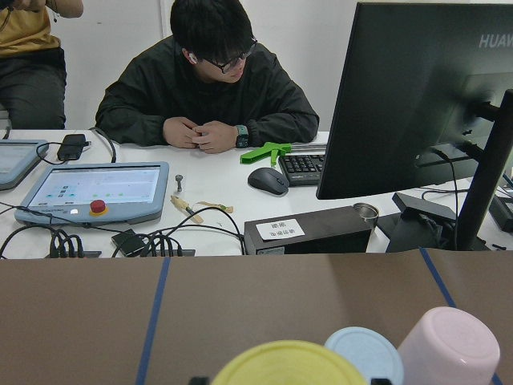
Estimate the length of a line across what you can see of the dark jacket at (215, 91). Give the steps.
True size ~ 61.9 cm
Edges: (106, 90), (302, 92)
Apparent size = sqrt((302 - 106)**2 + (92 - 90)**2) = 196 px
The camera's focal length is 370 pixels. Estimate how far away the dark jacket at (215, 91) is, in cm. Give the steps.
Distance = focal length * true size / apparent size = 370 * 61.9 / 196 = 116.9 cm
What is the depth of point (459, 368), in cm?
26.2
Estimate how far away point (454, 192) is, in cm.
92.7
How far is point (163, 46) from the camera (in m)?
1.138
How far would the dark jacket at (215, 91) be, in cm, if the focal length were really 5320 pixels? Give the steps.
Distance = focal length * true size / apparent size = 5320 * 61.9 / 196 = 1680.1 cm
